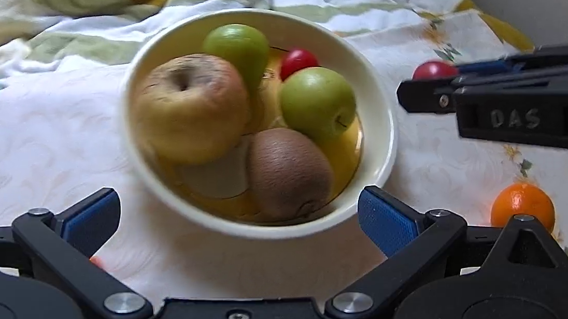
- Please tell me the depth of the large reddish-yellow apple located at [190, 110] as seen from the camera. (in cm)
- 21.5 cm
- Measure the width of the large reddish-yellow apple located at [190, 110] from the image. (in cm)
- 7.0 cm
- Before I do anything, I need to know how wide the brown kiwi is. (in cm)
- 5.1 cm
- How far is the bowl from where the picture was taken in cm?
- 32.6 cm
- How far away does the brown kiwi sit from the point where this was shot in cm?
- 22.1 cm
